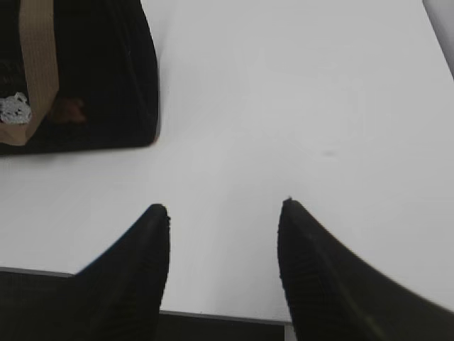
**Question:** Tell me the along-axis distance from the gripper's tips to the bag at pixel (104, 106). [metres] Just the number.
**Answer:** 0.246

**Question:** How far to the left or right of where the gripper is pointing is the bag at pixel (104, 106) (metres)? Just the number. Positive means right.
**Answer:** -0.117

